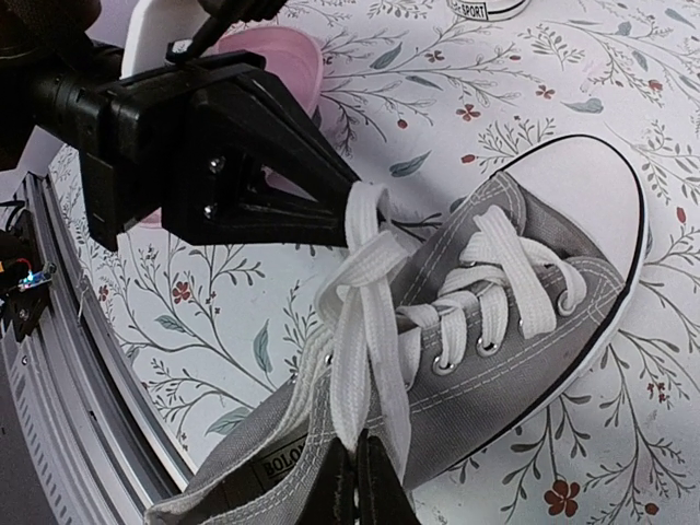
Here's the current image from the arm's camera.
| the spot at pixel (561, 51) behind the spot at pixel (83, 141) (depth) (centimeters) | 11 |
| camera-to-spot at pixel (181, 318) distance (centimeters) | 22 |
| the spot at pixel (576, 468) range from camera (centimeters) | 13 |
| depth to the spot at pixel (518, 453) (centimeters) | 14 |
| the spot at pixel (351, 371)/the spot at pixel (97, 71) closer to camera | spot at pixel (351, 371) |
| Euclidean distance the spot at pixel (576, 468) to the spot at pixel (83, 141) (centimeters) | 23 |
